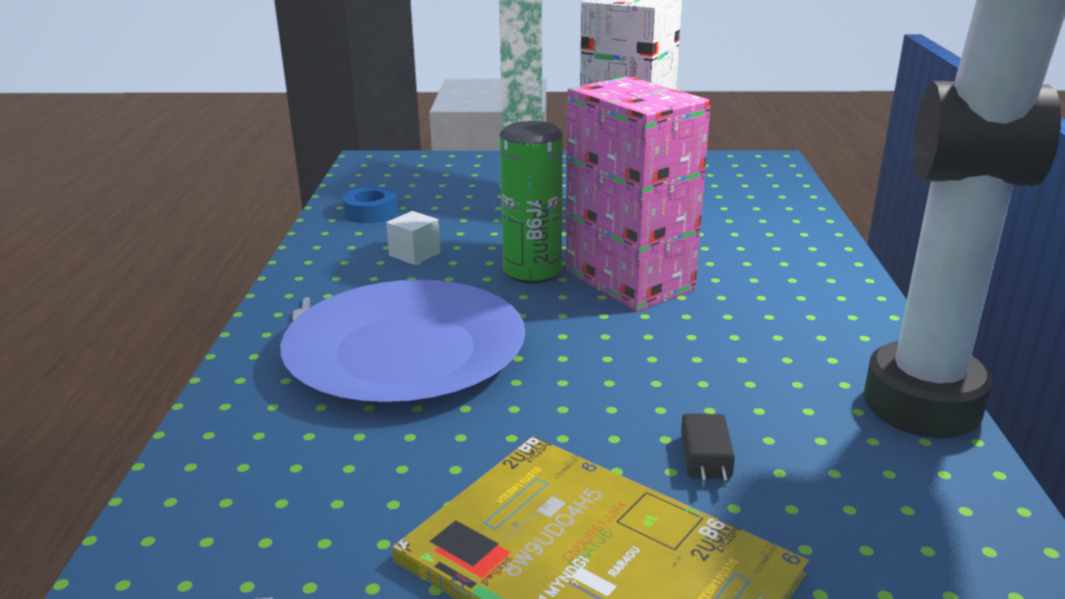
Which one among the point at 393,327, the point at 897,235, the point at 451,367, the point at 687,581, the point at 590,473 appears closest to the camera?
the point at 687,581

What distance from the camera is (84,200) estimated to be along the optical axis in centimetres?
356.0

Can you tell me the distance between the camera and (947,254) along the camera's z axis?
560 mm

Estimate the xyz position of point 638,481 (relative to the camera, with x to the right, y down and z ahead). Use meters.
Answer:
(0.066, 0.112, 0.566)

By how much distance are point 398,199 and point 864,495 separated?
605 mm

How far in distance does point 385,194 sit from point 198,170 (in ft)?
10.466

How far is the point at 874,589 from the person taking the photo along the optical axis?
485 millimetres

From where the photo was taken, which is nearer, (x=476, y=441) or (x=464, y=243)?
(x=476, y=441)

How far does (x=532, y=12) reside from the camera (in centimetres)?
161.3

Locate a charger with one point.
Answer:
(707, 447)

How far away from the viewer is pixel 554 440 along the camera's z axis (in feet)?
1.983

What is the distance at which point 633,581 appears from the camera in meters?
0.478

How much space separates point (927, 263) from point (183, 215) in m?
3.249

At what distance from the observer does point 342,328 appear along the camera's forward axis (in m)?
0.727

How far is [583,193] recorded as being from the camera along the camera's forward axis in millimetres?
775

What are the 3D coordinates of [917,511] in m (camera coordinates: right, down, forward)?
(0.227, 0.125, 0.539)

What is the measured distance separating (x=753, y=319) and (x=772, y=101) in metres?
4.228

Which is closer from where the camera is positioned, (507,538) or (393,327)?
(507,538)
